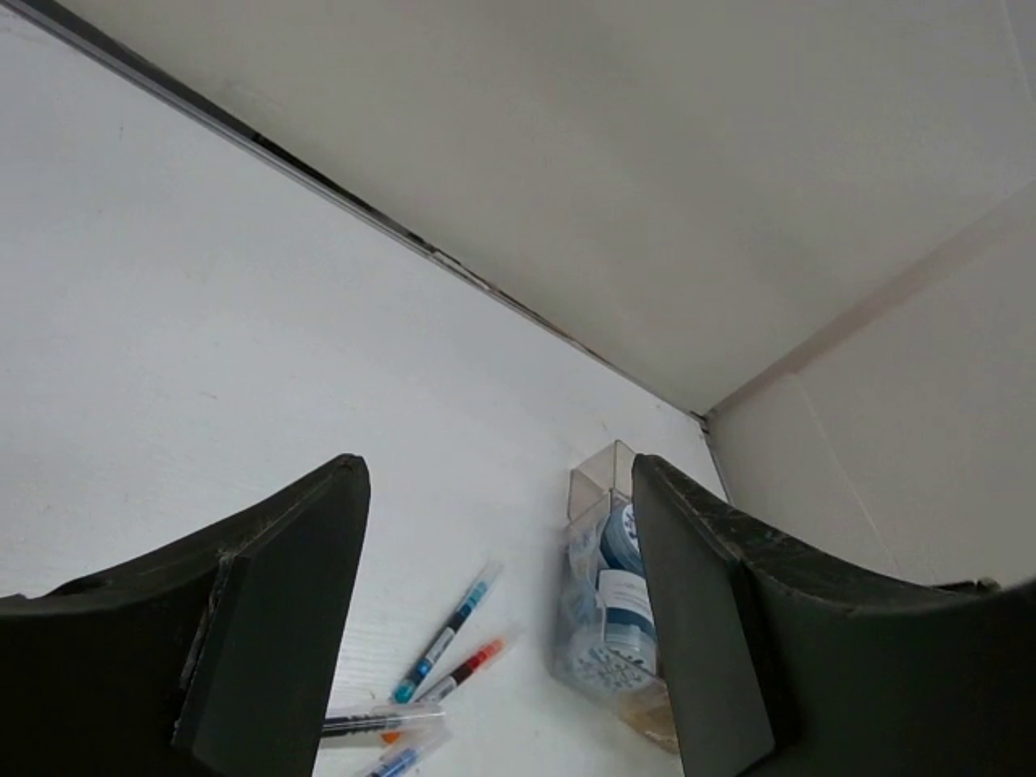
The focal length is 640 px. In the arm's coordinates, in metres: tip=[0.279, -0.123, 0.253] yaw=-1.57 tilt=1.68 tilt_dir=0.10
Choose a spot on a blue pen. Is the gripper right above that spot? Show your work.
Blue pen: pixel (479, 590)
Where the gripper would land: (132, 744)
Error right in the image: about 0.185 m
Error up in the image: about 0.148 m
Image right, in the arm's axes = (cos(yaw), sin(yaw)) = (cos(-1.57), sin(-1.57)) = (0.001, -1.000)
Image up, in the arm's axes = (-sin(yaw), cos(yaw)) = (1.000, 0.001)
Move = error right * image right + error up * image up = 0.185 * (0.001, -1.000) + 0.148 * (1.000, 0.001) = (0.148, -0.185) m
New position = tip + move = (0.279, -0.123) + (0.148, -0.185) = (0.427, -0.308) m
Distance to move = sqrt(0.148^2 + (-0.185)^2) = 0.237 m
Lined up (within 0.02 m)? 0.237 >= 0.02, so no
